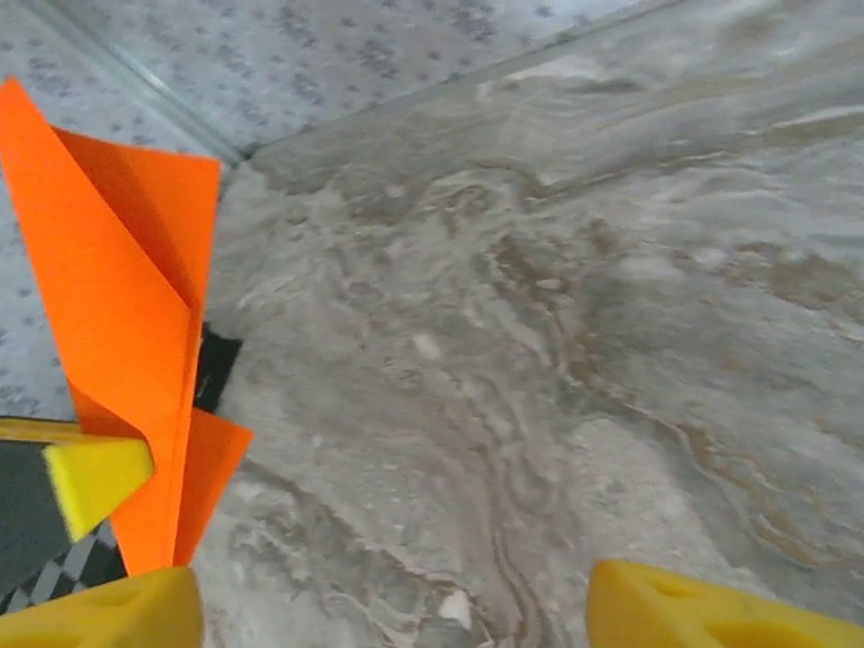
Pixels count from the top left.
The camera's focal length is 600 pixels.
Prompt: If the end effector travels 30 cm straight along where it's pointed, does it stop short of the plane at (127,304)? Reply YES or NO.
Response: NO.

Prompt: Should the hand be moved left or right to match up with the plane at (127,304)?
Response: That's left.

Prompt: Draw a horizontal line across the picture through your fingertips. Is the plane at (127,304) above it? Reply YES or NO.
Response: YES.

